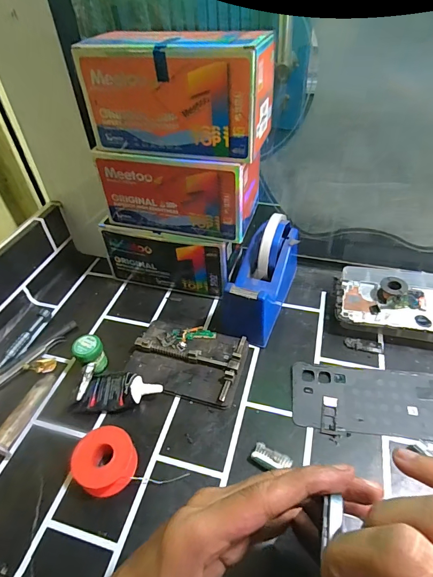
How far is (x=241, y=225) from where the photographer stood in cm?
40.3

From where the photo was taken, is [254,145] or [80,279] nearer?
[254,145]

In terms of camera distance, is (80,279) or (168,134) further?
(80,279)

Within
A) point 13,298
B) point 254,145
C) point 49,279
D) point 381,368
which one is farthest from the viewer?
point 49,279

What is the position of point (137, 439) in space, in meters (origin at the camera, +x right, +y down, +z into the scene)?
(-0.079, 0.151, 0.352)

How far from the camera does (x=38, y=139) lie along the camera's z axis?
468mm

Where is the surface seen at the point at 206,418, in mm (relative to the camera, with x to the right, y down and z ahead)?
(-11, 135, 367)

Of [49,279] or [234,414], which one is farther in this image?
[49,279]

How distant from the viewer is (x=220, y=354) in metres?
0.413

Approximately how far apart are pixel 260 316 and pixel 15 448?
0.286m

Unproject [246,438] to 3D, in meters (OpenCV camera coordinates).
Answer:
(0.029, 0.150, 0.350)

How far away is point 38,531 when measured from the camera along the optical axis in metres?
0.300

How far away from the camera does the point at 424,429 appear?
344mm

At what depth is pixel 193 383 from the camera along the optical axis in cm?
38.9

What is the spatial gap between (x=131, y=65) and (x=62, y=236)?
0.294 meters

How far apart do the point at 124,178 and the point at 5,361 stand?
0.258m

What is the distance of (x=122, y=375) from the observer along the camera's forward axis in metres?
0.383

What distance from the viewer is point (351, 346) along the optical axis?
412 millimetres

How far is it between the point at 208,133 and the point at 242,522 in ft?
1.033

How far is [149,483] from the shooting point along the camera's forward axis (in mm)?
326

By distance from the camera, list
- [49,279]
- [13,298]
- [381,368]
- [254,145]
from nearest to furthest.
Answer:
[254,145] → [381,368] → [13,298] → [49,279]

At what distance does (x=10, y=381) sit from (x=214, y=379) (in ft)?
0.781

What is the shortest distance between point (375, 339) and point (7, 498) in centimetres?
41.7
